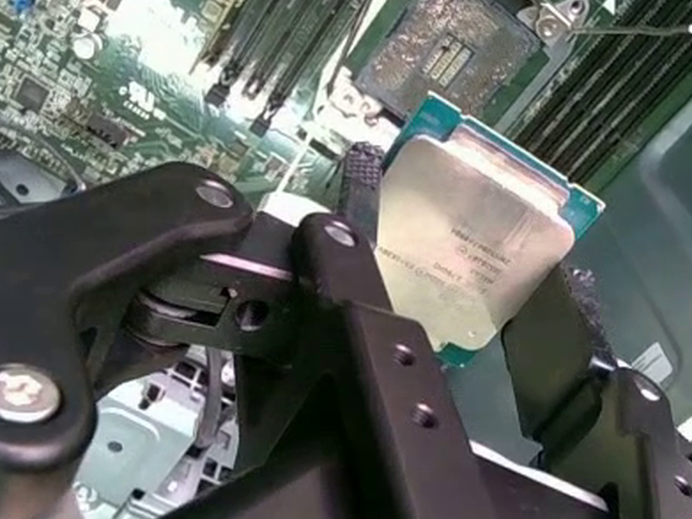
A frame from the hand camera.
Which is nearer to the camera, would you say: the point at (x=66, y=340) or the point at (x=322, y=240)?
The point at (x=66, y=340)
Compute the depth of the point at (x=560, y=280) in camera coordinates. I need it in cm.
Around 14 cm
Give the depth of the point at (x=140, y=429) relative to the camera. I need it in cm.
Around 28 cm
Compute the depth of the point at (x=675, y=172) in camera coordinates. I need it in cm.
Around 27 cm
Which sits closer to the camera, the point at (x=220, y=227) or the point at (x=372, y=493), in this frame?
The point at (x=372, y=493)
